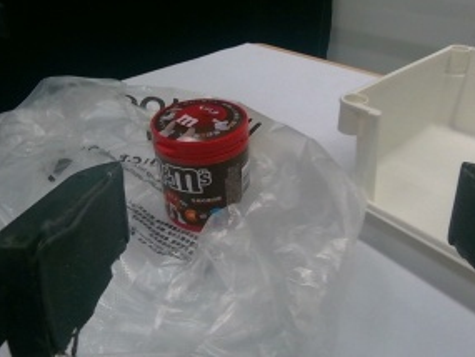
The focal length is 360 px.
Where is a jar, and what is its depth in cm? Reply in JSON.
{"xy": [200, 165], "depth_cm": 22.4}
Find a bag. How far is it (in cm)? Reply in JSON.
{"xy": [270, 247], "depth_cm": 18.2}
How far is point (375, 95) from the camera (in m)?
0.277
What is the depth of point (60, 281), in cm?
6.3
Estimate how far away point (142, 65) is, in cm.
118.0
